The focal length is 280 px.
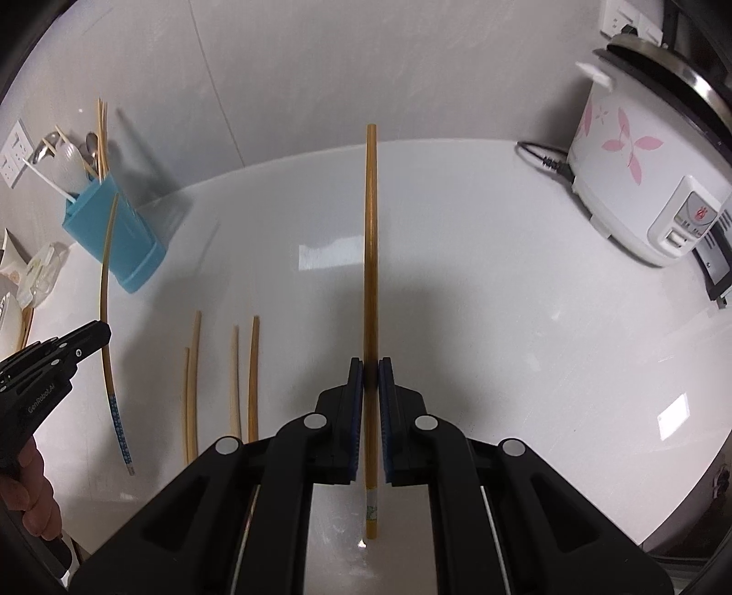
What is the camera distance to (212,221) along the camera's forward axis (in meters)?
0.301

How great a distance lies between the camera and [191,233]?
0.296 m

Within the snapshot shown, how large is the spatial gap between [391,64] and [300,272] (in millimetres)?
269

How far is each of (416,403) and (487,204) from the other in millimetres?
263

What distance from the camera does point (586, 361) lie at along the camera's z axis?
0.190 metres

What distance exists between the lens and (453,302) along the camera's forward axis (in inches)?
8.97

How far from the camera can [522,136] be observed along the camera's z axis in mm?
345

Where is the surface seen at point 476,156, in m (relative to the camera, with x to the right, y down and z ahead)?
(0.142, -0.193, 0.334)

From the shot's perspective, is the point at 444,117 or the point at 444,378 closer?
the point at 444,378

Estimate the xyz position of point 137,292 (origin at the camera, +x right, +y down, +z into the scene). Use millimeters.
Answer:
(-290, -6, 257)

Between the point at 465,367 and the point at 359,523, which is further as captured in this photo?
the point at 465,367

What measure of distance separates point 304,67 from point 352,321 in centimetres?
29.5

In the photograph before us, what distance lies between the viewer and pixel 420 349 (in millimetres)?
209

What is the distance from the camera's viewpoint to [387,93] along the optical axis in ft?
0.941

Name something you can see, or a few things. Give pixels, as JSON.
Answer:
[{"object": "darker plain chopstick", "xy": [371, 256]}]

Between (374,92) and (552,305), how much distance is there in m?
0.315

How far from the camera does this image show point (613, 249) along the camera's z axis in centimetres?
24.9

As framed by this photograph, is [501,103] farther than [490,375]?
Yes
